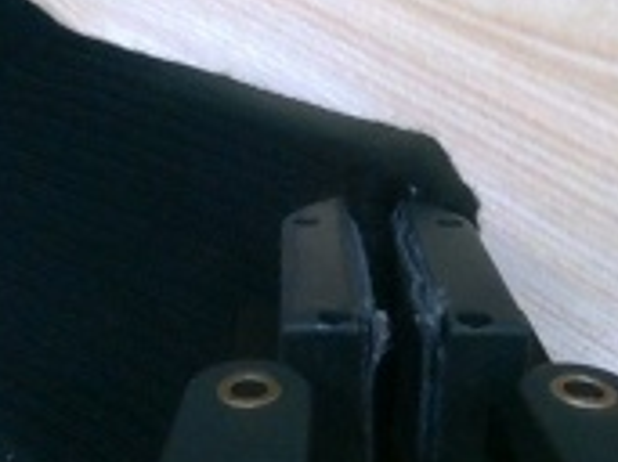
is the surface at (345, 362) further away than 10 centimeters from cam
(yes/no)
no
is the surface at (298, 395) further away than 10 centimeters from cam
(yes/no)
no
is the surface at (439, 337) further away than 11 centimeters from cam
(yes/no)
no
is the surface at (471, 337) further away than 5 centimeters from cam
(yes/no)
yes
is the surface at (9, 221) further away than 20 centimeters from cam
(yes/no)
no
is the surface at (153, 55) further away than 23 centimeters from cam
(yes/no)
no
